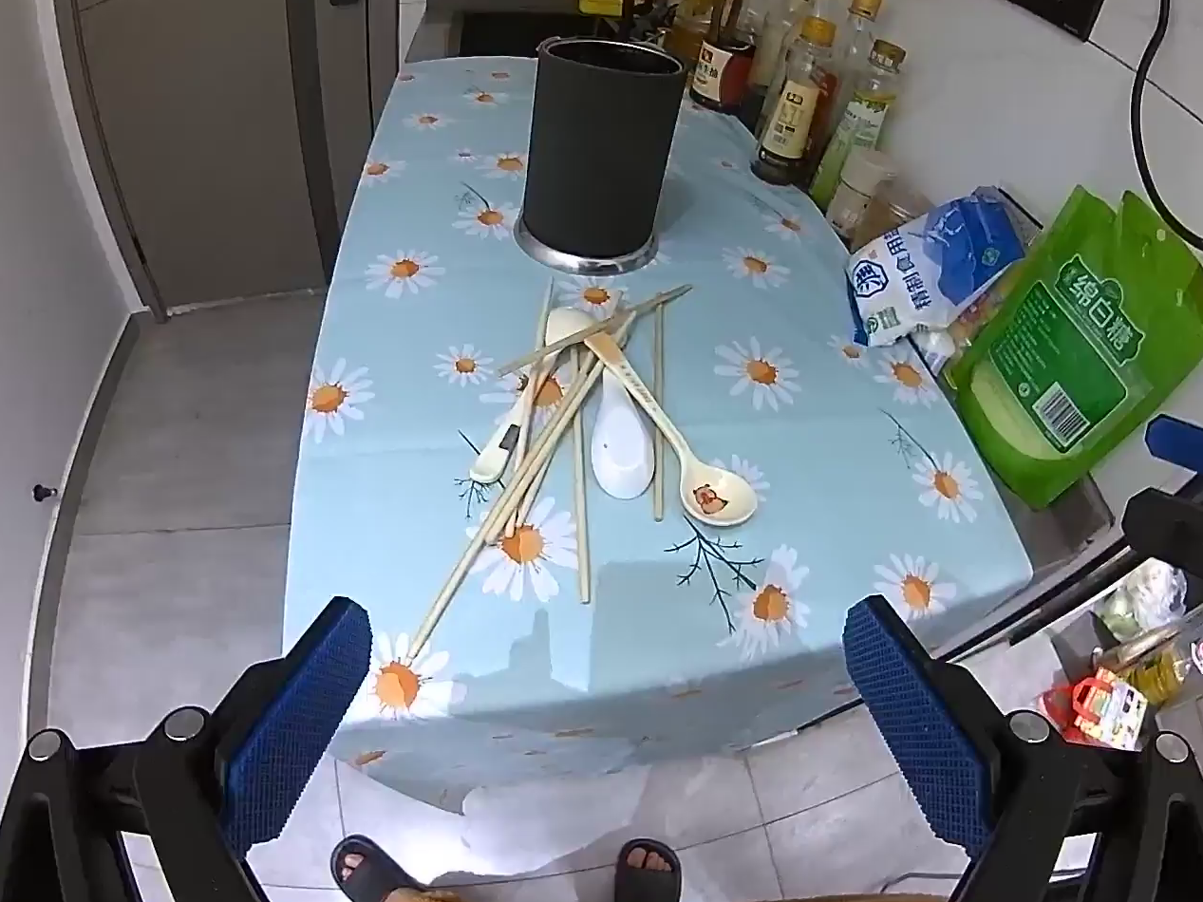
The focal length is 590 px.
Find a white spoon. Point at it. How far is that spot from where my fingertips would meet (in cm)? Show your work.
Where the fingertips would meet: at (612, 593), depth ≈ 13.1 cm
White spoon: at (623, 441), depth ≈ 32.9 cm
Forward = object depth - fingertip depth = 32.9 - 13.1 = 19.8 cm
Right of the fingertips ≈ 0.6 cm
Down from the fingertips ≈ -3.4 cm
Total distance = sqrt(forward^2 + right^2 + down^2) = sqrt(19.8^2 + 0.6^2 + (-3.4)^2) = 20.1 cm
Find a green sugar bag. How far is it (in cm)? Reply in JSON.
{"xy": [1109, 317], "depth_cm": 29.1}
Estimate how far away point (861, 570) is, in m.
0.320
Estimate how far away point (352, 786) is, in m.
0.900
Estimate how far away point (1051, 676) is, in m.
1.244
